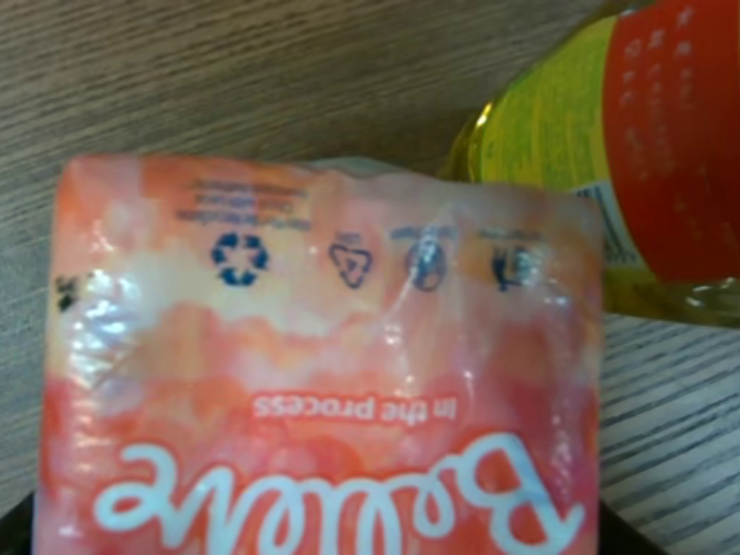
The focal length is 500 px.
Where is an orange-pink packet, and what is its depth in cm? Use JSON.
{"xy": [310, 370], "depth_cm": 4.6}
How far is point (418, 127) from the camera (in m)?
0.158
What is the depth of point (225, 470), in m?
0.044
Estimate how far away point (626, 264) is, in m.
0.084
